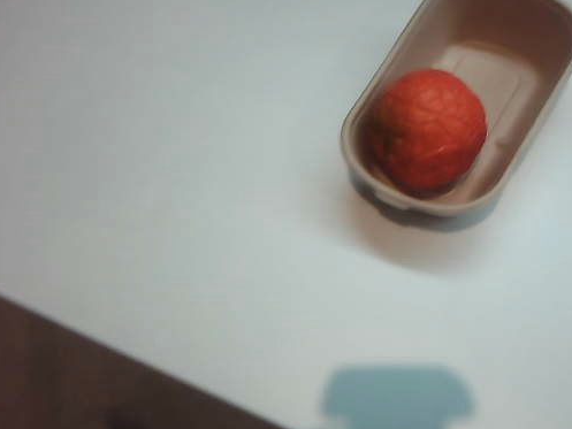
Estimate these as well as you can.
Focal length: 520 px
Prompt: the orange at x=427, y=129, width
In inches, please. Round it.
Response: 3

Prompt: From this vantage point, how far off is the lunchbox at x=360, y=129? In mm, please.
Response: 345

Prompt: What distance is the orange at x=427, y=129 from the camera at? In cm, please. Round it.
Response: 31

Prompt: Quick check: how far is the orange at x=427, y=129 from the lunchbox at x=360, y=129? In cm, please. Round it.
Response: 5

